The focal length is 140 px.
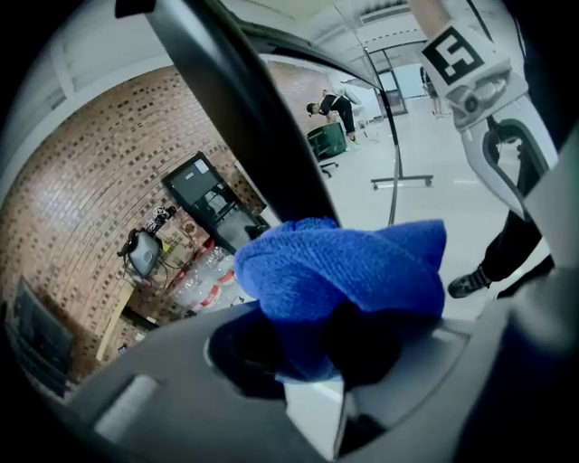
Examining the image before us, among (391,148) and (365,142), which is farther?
(365,142)

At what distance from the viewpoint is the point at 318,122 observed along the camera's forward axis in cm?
276.5

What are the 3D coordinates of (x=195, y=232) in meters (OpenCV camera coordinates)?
(-0.713, 0.012, 0.843)

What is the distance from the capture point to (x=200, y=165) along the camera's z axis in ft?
2.72

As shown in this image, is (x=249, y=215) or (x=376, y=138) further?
(x=376, y=138)

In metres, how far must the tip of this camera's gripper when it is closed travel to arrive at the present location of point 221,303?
1.15

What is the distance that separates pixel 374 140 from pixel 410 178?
6.644 feet

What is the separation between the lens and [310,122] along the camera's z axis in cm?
253.3

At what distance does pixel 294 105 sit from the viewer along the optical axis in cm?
213.0

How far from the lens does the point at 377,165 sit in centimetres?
146.4

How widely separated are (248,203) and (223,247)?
745 millimetres

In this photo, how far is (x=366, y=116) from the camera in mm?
3773

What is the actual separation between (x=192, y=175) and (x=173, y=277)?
717mm

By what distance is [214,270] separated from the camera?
0.93 metres

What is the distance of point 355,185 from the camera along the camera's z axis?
137.5cm

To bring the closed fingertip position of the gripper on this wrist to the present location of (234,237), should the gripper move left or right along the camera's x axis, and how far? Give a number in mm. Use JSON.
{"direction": "left", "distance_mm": 512}

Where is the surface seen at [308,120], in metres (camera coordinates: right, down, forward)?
(0.269, -2.404, 2.492)

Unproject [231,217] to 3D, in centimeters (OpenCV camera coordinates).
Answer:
(-52.3, -11.0, 103.3)

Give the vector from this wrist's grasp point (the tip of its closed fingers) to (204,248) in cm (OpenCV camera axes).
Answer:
(-68.7, 7.2, 78.1)

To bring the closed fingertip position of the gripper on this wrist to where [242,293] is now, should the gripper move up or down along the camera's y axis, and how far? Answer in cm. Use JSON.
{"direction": "down", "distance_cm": 43.7}

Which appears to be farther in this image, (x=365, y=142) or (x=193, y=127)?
(x=365, y=142)

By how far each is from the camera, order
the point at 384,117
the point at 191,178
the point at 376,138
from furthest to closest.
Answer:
the point at 384,117
the point at 376,138
the point at 191,178

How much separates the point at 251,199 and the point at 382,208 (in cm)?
139.9

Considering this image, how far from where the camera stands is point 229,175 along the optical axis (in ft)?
4.52

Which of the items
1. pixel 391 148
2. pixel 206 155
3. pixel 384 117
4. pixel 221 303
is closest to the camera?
pixel 221 303

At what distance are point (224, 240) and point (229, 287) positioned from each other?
0.37 meters

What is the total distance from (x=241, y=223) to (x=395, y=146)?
137.6 centimetres
